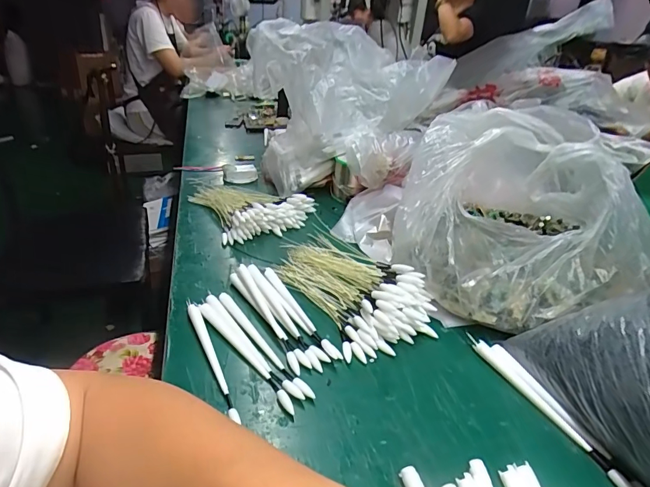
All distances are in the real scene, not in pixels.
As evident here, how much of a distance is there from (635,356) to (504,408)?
4.18 inches

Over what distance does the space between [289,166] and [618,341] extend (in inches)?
20.77

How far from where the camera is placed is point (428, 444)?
0.334 meters

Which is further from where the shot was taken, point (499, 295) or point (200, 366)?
point (499, 295)

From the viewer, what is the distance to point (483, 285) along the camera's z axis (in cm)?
44.9

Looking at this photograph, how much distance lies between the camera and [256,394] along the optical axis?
358mm

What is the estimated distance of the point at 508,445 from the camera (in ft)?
1.122

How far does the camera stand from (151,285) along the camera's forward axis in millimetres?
1539

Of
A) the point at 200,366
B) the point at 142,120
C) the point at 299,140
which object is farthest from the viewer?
the point at 142,120

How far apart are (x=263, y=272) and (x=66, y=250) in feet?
3.475

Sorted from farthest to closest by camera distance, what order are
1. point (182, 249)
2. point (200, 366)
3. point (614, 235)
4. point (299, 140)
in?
point (299, 140) > point (182, 249) > point (614, 235) > point (200, 366)

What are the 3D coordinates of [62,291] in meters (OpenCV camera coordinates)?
(-0.863, 0.158, 1.316)

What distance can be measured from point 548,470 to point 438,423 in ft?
0.260

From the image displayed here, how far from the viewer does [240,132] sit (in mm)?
1100

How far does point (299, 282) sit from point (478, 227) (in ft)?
0.704

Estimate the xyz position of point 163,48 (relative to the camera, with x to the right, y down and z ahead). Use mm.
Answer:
(-676, -815, 1713)

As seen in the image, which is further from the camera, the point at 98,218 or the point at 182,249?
the point at 98,218

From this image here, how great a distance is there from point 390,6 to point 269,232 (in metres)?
1.303

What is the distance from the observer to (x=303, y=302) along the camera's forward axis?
0.479 meters

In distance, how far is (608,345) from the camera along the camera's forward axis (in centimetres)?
34.0

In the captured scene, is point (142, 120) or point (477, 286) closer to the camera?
point (477, 286)

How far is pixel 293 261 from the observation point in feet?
1.745

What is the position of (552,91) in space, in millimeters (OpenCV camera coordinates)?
(452, -305, 900)
